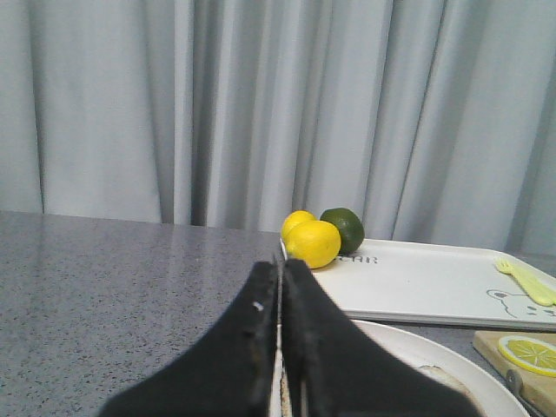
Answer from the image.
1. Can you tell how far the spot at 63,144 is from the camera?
~730 millimetres
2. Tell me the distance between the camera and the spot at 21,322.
~381 millimetres
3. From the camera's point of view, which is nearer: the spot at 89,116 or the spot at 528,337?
the spot at 528,337
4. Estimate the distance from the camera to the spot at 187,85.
~708 millimetres
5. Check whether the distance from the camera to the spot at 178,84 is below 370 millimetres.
nope
